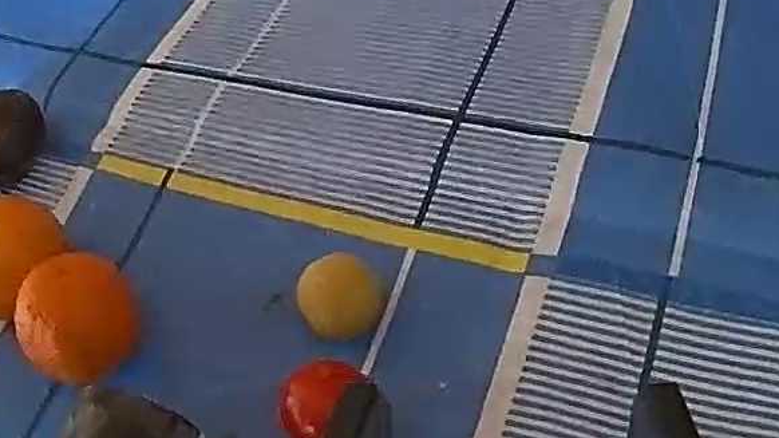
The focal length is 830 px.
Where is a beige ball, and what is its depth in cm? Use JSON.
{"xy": [336, 292], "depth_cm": 22.5}
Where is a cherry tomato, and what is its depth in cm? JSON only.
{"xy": [307, 401], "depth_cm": 20.1}
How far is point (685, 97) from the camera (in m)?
0.28
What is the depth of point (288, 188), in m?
0.27
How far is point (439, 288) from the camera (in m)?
0.24
